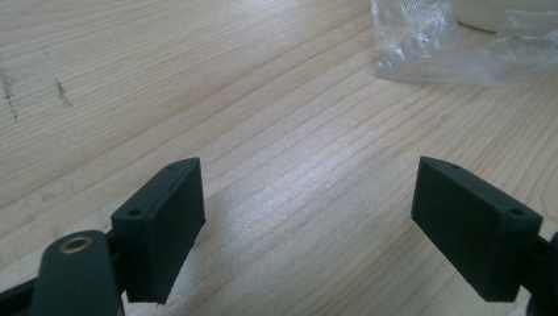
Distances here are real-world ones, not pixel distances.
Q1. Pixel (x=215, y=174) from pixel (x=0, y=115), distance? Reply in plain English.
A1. Straight line: 10.3 cm.

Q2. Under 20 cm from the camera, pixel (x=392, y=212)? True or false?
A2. true

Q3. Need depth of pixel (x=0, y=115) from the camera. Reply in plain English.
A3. Depth: 12.9 cm.

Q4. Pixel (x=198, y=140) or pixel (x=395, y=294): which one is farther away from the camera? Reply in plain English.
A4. Pixel (x=198, y=140), it's more distant.

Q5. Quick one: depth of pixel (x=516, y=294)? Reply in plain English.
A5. Its depth is about 6.7 cm.

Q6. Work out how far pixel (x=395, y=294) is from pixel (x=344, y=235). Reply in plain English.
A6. Straight line: 2.8 cm.

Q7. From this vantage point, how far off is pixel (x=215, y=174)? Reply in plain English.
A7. 12.2 cm from the camera.

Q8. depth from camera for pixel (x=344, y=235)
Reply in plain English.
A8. Estimated at 11.3 cm.

